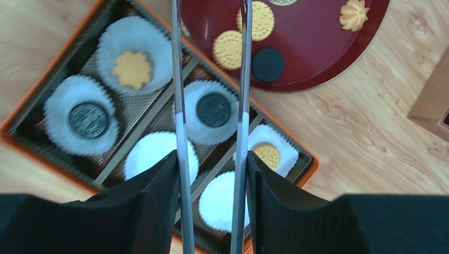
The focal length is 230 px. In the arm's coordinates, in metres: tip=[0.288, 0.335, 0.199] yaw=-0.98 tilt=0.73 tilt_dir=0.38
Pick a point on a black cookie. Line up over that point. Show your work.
Black cookie: at (212, 105)
Spot straight below the gripper: (195, 121)
Error right in the image ≈ 0.021 m
Error up in the image ≈ 0.021 m
Image right, in the arm's axes = (cos(yaw), sin(yaw)) = (cos(-0.98), sin(-0.98)) = (0.557, -0.830)
Image up, in the arm's axes = (-sin(yaw), cos(yaw)) = (0.830, 0.557)
Move = error right × image right + error up × image up = 0.021 × (0.557, -0.830) + 0.021 × (0.830, 0.557) = (0.029, -0.006) m
Goal = tip + move = (0.288, 0.335) + (0.029, -0.006) = (0.317, 0.329) m
Distance to move = √(0.029² + (-0.006)²) = 0.030 m
Already lined up (within 0.02 m)? 0.030 ≥ 0.02, so no
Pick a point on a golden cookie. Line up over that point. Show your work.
Golden cookie: at (133, 66)
Spot straight below the gripper: (195, 121)
Error right in the image ≈ -0.074 m
Error up in the image ≈ 0.069 m
Image right, in the arm's axes = (cos(yaw), sin(yaw)) = (cos(-0.98), sin(-0.98)) = (0.557, -0.830)
Image up, in the arm's axes = (-sin(yaw), cos(yaw)) = (0.830, 0.557)
Move = error right × image right + error up × image up = -0.074 × (0.557, -0.830) + 0.069 × (0.830, 0.557) = (0.016, 0.100) m
Goal = tip + move = (0.288, 0.335) + (0.016, 0.100) = (0.304, 0.435) m
Distance to move = √(0.016² + 0.100²) = 0.101 m
Already lined up (within 0.02 m)? 0.101 ≥ 0.02, so no
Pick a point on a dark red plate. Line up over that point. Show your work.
Dark red plate: at (320, 48)
Spot straight below the gripper: (195, 121)
Error right in the image ≈ 0.179 m
Error up in the image ≈ 0.100 m
Image right, in the arm's axes = (cos(yaw), sin(yaw)) = (cos(-0.98), sin(-0.98)) = (0.557, -0.830)
Image up, in the arm's axes = (-sin(yaw), cos(yaw)) = (0.830, 0.557)
Move = error right × image right + error up × image up = 0.179 × (0.557, -0.830) + 0.100 × (0.830, 0.557) = (0.183, -0.093) m
Goal = tip + move = (0.288, 0.335) + (0.183, -0.093) = (0.471, 0.242) m
Distance to move = √(0.183² + (-0.093)²) = 0.205 m
Already lined up (within 0.02 m)? 0.205 ≥ 0.02, so no
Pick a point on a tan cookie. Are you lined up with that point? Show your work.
Tan cookie: at (226, 47)
Spot straight below the gripper: (195, 121)
Error right in the image ≈ 0.040 m
Error up in the image ≈ 0.095 m
Image right, in the arm's axes = (cos(yaw), sin(yaw)) = (cos(-0.98), sin(-0.98)) = (0.557, -0.830)
Image up, in the arm's axes = (-sin(yaw), cos(yaw)) = (0.830, 0.557)
Move = error right × image right + error up × image up = 0.040 × (0.557, -0.830) + 0.095 × (0.830, 0.557) = (0.101, 0.020) m
Goal = tip + move = (0.288, 0.335) + (0.101, 0.020) = (0.389, 0.355) m
Distance to move = √(0.101² + 0.020²) = 0.103 m
Lined up (within 0.02 m)? 0.103 ≥ 0.02, so no
